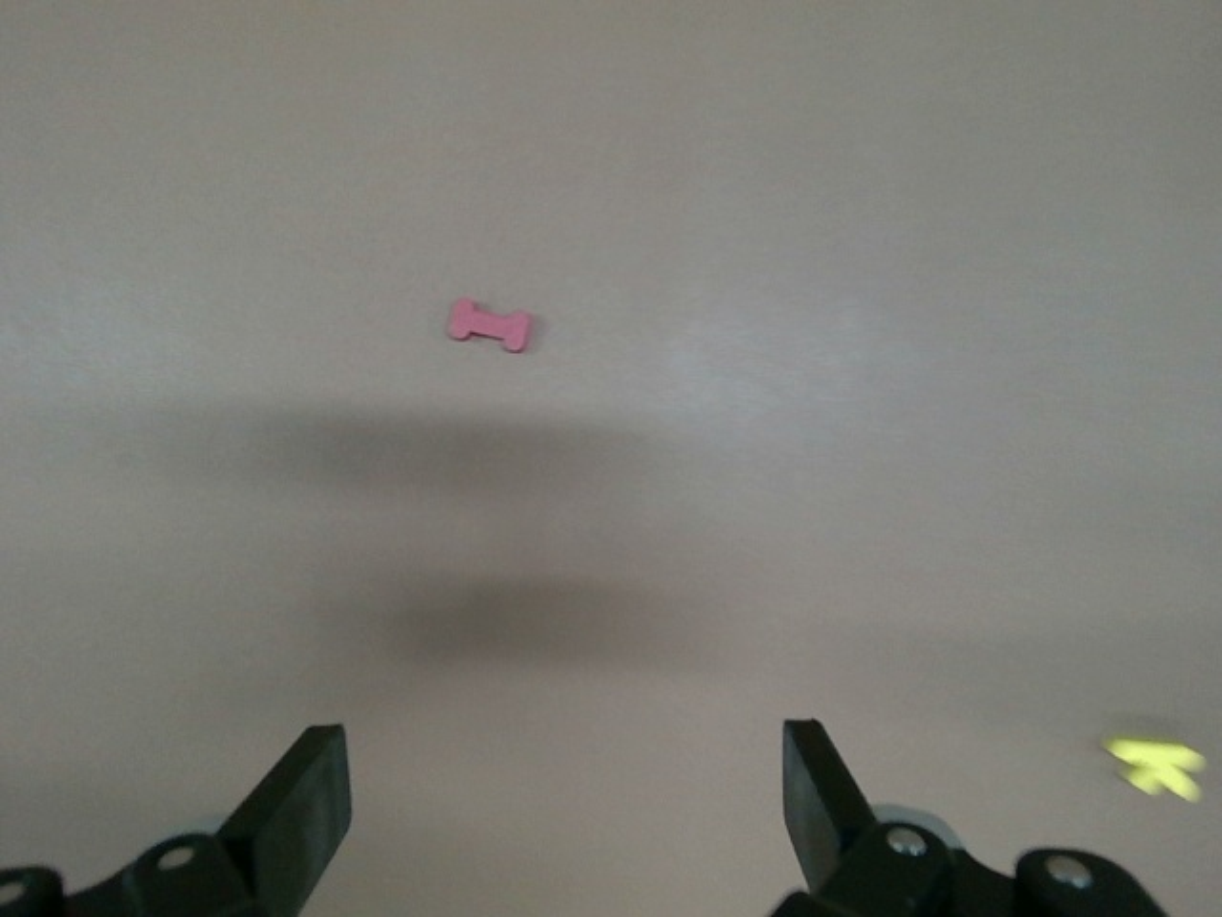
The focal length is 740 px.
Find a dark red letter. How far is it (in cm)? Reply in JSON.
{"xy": [491, 325], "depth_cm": 29.0}
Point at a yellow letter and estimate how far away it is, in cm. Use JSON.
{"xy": [1150, 767], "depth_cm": 29.9}
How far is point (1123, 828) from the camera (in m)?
0.31
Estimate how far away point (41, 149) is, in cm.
29.3
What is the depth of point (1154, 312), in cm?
29.1
